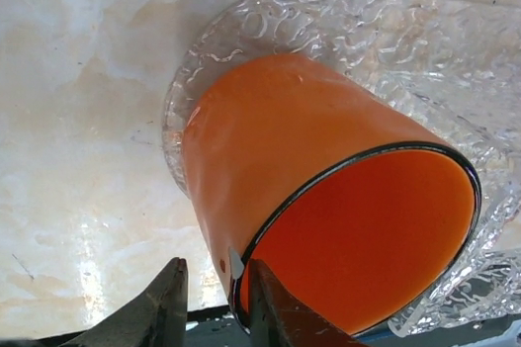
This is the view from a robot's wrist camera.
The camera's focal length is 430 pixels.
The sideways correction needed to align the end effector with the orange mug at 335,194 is 5.4 cm right.
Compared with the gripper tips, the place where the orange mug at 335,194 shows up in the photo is higher.
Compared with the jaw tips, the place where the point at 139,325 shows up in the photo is lower.
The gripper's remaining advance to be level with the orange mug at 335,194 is 4.8 cm.
